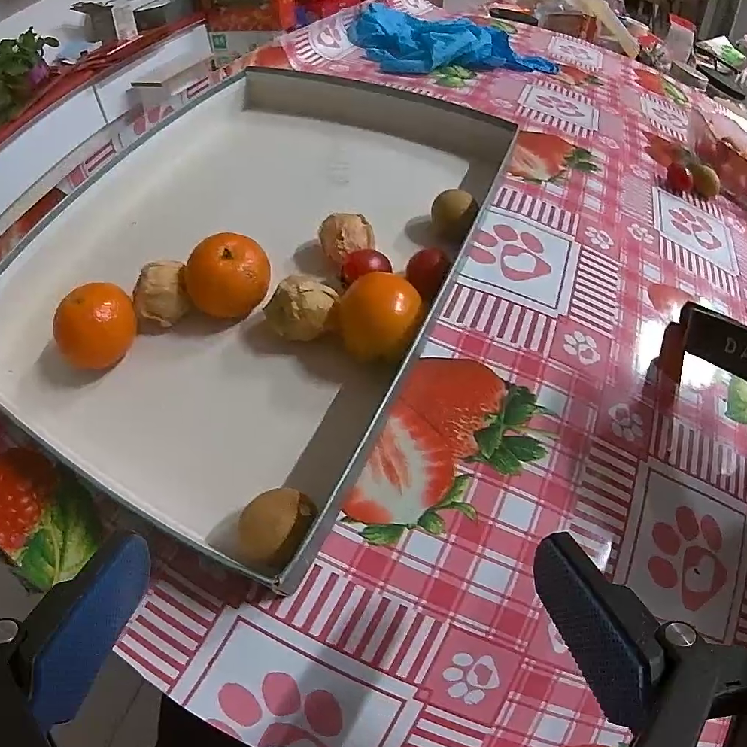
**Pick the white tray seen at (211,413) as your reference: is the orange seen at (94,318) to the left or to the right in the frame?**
left

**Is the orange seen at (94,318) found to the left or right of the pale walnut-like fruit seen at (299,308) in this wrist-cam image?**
left

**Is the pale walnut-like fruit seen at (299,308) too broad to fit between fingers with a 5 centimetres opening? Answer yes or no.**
no

